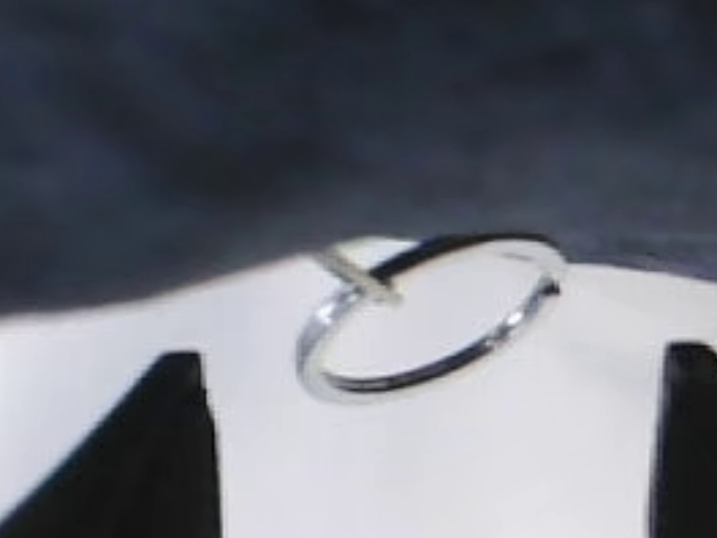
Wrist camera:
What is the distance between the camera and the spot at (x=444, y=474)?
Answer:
22.5cm.
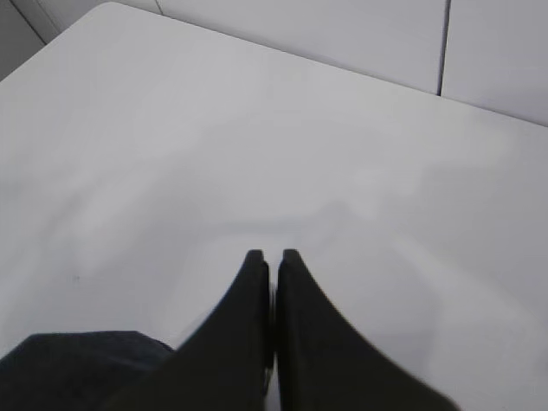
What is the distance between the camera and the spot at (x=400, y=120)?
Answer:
36.8cm.
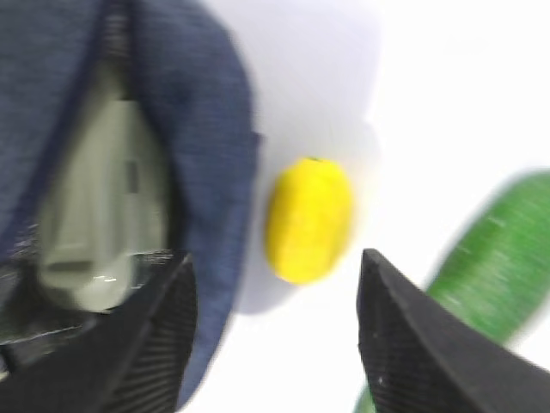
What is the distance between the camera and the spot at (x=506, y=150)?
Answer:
20.0cm.
